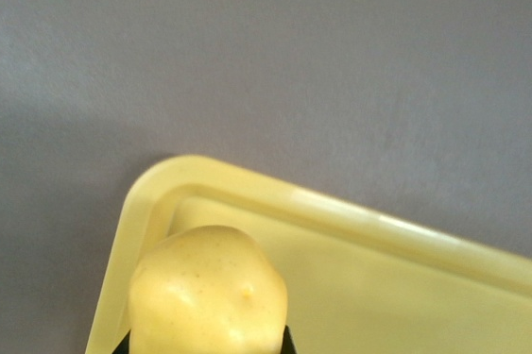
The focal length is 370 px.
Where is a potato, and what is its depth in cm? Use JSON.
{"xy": [207, 294], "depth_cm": 13.0}
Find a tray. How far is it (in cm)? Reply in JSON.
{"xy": [421, 308], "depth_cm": 23.0}
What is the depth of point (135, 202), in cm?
20.0
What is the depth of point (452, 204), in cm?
22.0
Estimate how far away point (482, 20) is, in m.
0.200
